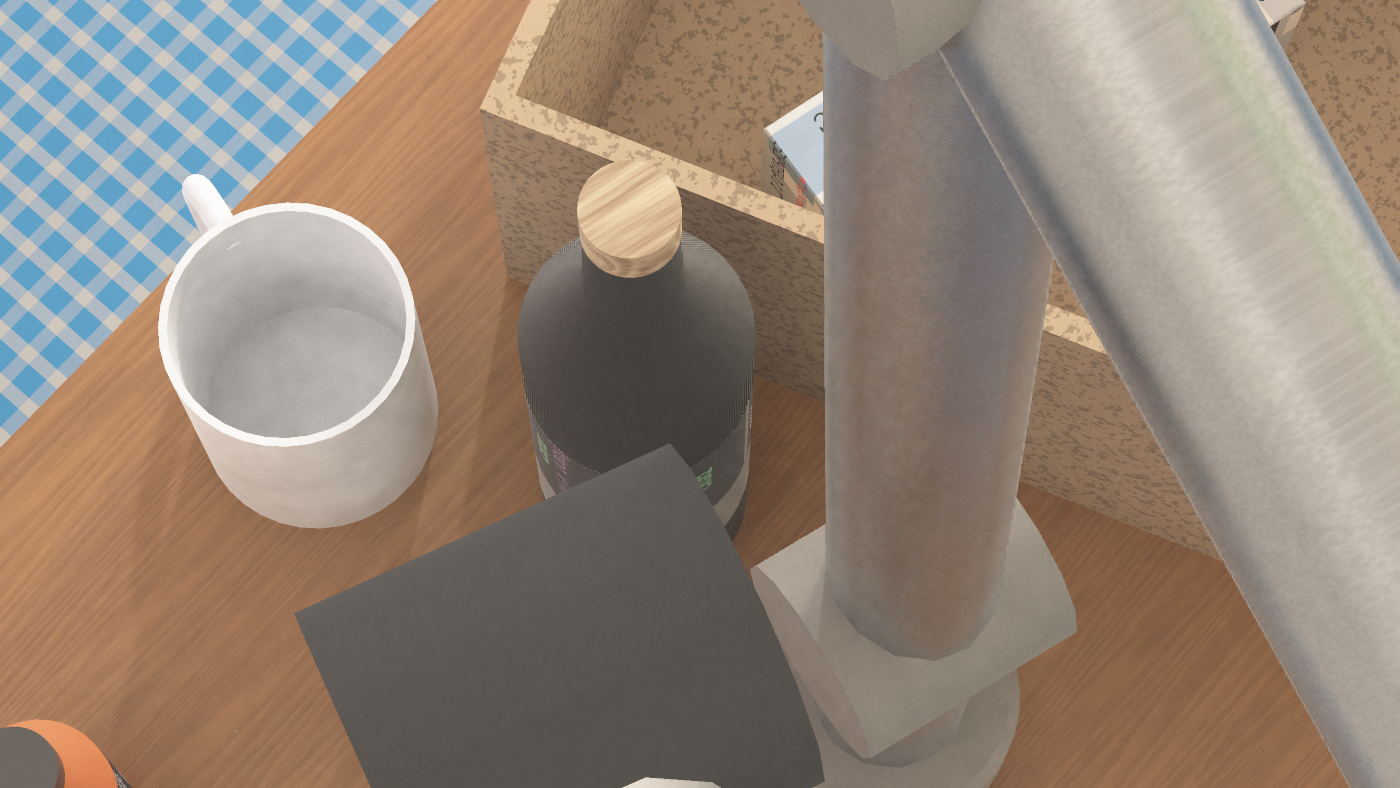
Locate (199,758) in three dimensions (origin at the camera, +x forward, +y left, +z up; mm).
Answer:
(1231, 181, -132)

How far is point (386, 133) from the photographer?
130.3 centimetres

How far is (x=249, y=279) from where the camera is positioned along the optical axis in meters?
1.23

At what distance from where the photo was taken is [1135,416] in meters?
1.14

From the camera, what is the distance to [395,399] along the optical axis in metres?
1.17

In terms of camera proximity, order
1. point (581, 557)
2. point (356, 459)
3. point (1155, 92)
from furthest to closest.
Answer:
point (356, 459), point (581, 557), point (1155, 92)

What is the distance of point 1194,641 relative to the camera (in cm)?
124.4

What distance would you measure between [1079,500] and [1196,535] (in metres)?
0.05

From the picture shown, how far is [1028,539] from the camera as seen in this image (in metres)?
1.04

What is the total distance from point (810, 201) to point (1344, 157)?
0.719ft

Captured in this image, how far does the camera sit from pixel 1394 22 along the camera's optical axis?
131.3 cm

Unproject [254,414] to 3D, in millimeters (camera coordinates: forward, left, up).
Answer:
(1265, 166, -8)

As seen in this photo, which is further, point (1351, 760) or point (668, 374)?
point (668, 374)

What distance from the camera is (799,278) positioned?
1151 mm

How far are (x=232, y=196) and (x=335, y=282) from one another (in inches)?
39.15

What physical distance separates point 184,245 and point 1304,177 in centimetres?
167.3

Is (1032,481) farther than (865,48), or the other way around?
(1032,481)
